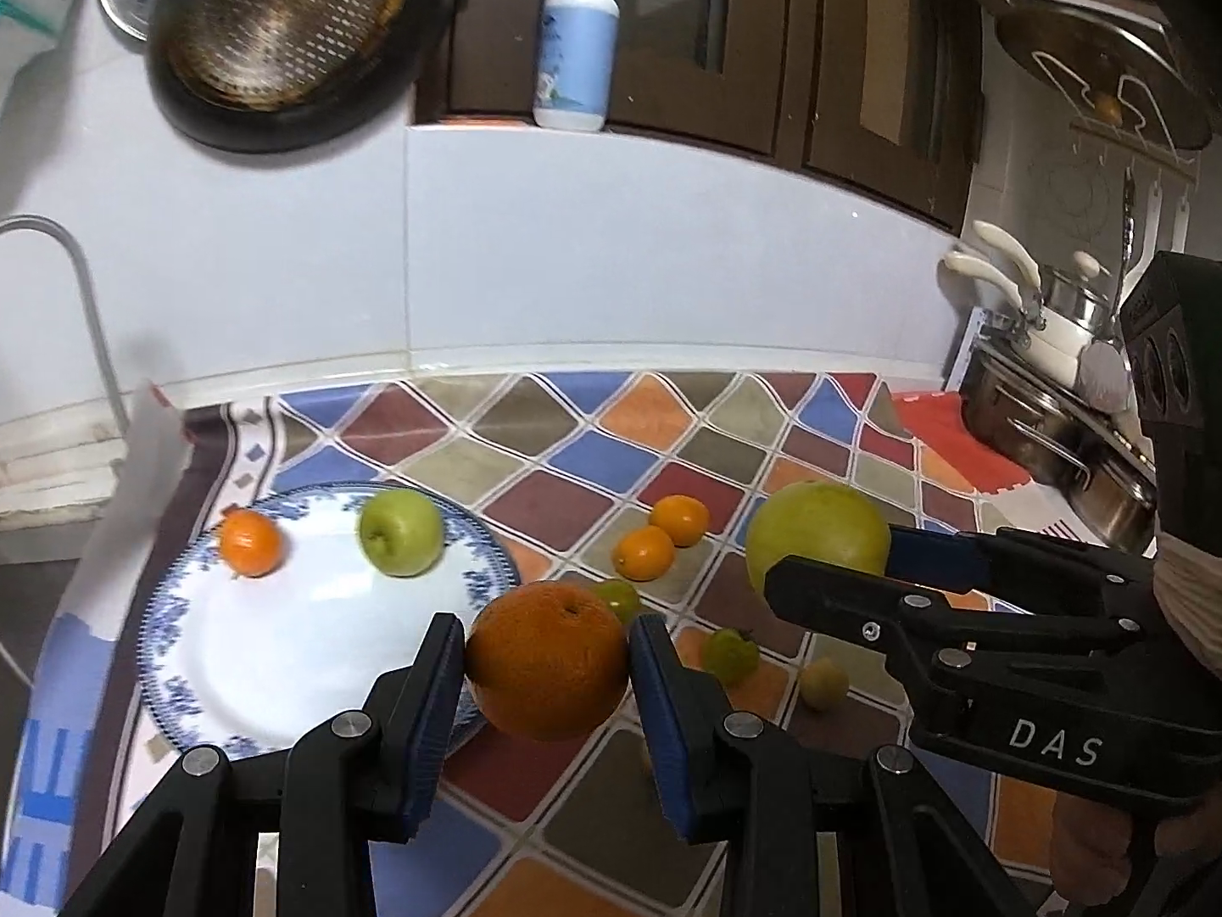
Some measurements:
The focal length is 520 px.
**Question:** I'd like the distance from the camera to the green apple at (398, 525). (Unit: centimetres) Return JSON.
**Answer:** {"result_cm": 26.7}

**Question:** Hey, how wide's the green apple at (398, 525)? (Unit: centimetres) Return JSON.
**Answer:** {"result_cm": 4.7}

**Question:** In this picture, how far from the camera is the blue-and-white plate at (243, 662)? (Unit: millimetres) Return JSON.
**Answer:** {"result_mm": 227}

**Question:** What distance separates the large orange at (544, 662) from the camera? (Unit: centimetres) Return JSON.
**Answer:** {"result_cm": 10.9}

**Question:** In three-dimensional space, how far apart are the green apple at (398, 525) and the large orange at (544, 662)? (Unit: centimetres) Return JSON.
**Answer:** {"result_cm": 17.7}

